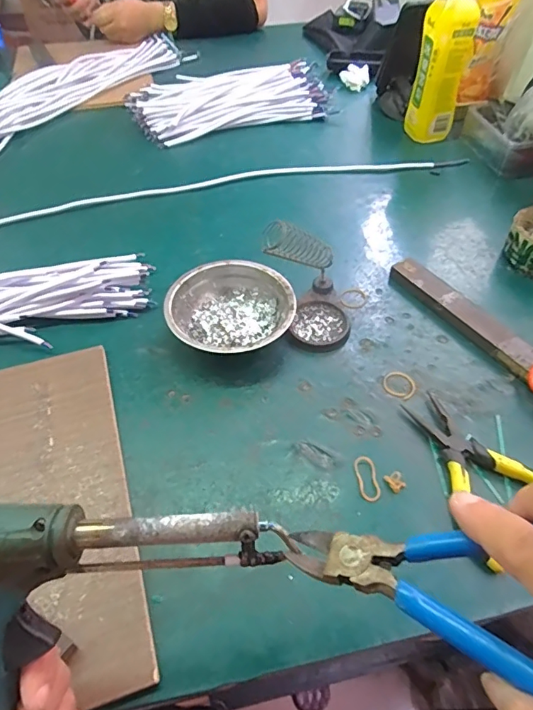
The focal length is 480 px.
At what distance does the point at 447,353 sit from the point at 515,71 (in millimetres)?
519

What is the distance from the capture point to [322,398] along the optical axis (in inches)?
17.63

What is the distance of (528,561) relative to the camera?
153mm

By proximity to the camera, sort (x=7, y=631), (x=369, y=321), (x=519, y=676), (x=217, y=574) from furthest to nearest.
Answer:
(x=369, y=321) → (x=217, y=574) → (x=7, y=631) → (x=519, y=676)

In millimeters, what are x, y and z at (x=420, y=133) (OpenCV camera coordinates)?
(225, -324, 700)

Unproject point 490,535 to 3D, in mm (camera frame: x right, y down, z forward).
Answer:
(79, 64, 170)

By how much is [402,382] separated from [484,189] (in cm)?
35.6

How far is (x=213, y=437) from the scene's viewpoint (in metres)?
0.421

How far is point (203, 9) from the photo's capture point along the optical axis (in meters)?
0.989

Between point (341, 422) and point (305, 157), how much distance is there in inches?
18.09

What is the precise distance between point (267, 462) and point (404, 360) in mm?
173

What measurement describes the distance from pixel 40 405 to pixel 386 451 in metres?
0.309

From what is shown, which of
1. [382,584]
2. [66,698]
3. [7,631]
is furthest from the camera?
[66,698]

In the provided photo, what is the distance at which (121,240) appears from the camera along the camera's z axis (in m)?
0.604

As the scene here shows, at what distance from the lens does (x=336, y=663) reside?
79.7cm

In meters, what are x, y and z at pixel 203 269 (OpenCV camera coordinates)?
(-0.066, -0.090, 0.503)

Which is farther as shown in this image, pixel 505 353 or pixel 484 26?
pixel 484 26

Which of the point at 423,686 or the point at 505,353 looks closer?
the point at 505,353

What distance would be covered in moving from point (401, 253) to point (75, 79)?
0.640m

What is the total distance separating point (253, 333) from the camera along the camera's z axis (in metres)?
0.481

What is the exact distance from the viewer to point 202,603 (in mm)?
340

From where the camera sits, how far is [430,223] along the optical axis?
1.984ft

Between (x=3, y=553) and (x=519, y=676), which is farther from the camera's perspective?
(x=3, y=553)
